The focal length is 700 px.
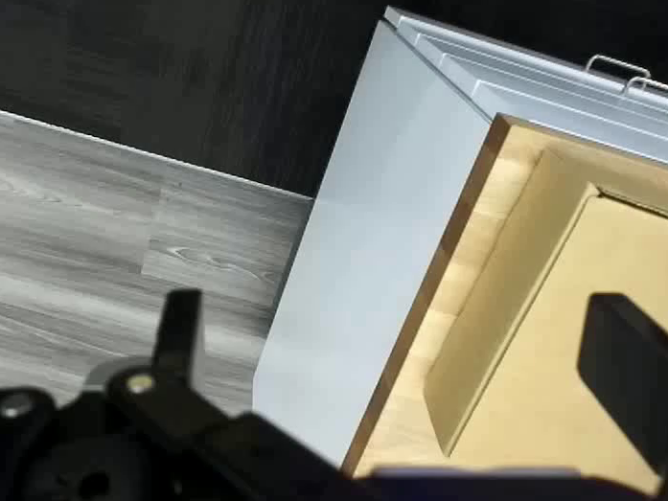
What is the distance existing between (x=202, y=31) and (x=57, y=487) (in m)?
1.248

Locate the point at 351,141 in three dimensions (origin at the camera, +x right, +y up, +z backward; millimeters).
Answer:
(26, 180, -1161)

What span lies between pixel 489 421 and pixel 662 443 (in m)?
0.366

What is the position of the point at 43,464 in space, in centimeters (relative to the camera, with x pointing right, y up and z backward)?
(-4.1, -3.0, -9.7)

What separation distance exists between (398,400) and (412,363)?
1.47 inches

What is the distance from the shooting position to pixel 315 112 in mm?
1349

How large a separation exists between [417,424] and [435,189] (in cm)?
20.0

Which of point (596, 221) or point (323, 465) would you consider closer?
point (323, 465)

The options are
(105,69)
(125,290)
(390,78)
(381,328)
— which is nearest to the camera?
(381,328)

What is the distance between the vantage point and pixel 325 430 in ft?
2.467

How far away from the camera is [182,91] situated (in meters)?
1.303

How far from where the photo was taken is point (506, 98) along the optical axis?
0.570 m

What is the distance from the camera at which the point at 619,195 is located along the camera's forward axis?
433 mm

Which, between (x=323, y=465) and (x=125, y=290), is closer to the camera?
(x=323, y=465)

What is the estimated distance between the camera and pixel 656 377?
0.451 ft

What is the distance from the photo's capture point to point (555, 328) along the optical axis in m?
0.463

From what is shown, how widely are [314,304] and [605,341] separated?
90.3cm

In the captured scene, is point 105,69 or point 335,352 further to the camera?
point 105,69

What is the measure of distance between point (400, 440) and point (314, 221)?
75.0 centimetres

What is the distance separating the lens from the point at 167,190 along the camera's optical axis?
1.391m

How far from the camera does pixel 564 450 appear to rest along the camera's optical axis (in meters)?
0.508

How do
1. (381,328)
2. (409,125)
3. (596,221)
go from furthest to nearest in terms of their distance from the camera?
1. (409,125)
2. (381,328)
3. (596,221)

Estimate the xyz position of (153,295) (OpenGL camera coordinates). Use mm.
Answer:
(-393, -98, -1498)
